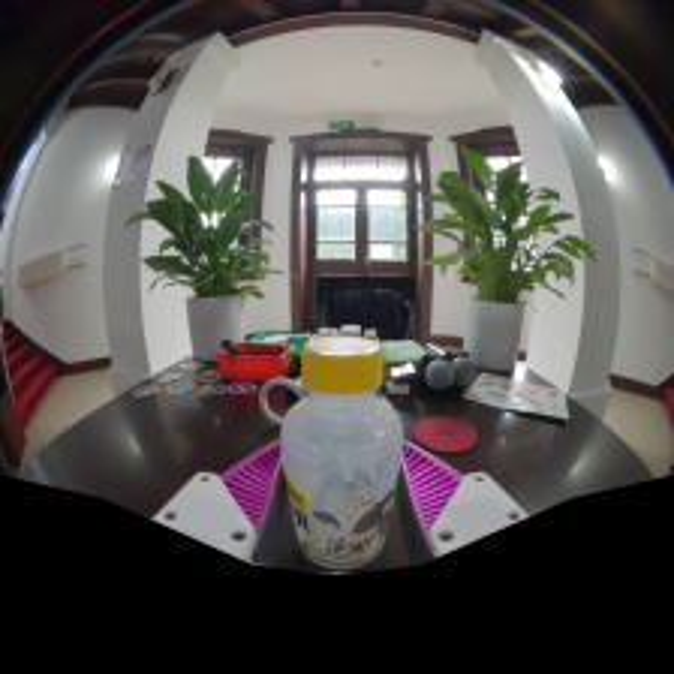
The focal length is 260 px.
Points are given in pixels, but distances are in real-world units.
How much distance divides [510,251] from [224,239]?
66.1 cm

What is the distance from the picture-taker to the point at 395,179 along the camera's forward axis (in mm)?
3294

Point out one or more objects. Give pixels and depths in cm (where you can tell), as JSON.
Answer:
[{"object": "dark round table", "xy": [136, 446], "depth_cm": 24.8}, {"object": "red container", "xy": [254, 365], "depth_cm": 49.0}, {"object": "yellow cap", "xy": [344, 365], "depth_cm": 9.7}, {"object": "red round coaster-like disc", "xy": [446, 434], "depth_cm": 31.4}, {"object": "dark chair", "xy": [365, 305], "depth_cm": 102.5}, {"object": "clear plastic bottle", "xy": [338, 452]}]

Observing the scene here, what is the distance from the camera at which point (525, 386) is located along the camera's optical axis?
0.43 metres

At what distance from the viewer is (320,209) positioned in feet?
11.61

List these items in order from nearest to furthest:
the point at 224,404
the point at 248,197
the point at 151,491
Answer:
the point at 151,491 → the point at 224,404 → the point at 248,197

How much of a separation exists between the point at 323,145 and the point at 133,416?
402.1cm

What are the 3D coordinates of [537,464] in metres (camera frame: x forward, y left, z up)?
(0.215, -0.240, -0.155)

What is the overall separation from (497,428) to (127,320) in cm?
153.9

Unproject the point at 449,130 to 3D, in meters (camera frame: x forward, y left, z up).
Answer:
(2.583, -1.591, 2.912)

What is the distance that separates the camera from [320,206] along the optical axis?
352.7 cm

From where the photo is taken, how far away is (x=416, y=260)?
3435 millimetres

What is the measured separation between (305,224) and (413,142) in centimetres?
199.2

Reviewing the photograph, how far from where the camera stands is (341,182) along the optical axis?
3371mm

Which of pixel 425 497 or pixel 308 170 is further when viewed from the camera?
pixel 308 170

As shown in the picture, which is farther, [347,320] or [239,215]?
[347,320]

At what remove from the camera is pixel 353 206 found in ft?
11.37

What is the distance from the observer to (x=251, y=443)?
301mm
